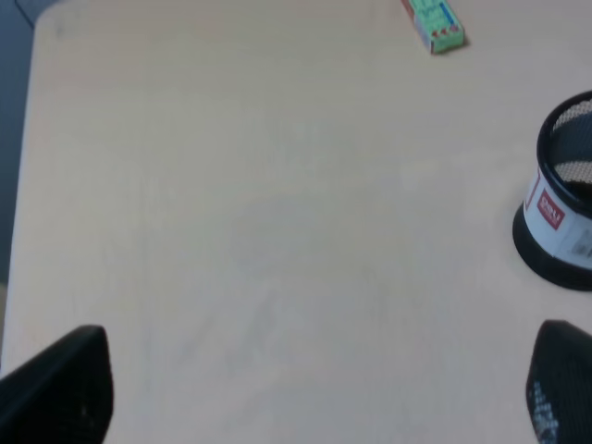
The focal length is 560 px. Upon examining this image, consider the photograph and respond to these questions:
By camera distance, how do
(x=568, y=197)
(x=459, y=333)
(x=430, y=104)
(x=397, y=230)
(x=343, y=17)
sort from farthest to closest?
(x=343, y=17) → (x=430, y=104) → (x=397, y=230) → (x=459, y=333) → (x=568, y=197)

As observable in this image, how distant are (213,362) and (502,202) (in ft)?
0.767

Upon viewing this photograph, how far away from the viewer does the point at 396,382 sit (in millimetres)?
357

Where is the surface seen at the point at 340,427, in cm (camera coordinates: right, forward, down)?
(2.8, 34.8, 12.8)

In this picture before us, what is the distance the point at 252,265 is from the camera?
1.355 feet

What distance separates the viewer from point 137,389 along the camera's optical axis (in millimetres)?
379

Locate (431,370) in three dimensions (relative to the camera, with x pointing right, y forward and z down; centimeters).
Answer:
(8.6, 35.7, 9.6)

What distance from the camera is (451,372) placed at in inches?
13.97

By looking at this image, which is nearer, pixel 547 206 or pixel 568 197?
pixel 568 197

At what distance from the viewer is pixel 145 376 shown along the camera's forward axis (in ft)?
1.256

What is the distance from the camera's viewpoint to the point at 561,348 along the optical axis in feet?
0.320

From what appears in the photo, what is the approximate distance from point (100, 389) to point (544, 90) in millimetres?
442

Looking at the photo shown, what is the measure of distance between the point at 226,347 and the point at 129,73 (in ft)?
0.957

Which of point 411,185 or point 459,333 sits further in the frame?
point 411,185

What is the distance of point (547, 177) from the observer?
1.016ft

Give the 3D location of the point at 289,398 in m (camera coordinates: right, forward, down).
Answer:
(-0.004, 0.361, 0.115)

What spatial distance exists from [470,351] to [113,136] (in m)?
0.342

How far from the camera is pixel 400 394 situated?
35.3 cm

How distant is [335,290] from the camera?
1.291ft

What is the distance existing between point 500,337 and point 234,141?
0.256m

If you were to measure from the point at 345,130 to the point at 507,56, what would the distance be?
5.95 inches

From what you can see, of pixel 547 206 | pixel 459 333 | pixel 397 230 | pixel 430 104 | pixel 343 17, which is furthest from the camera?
pixel 343 17

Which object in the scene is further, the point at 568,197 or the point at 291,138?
the point at 291,138
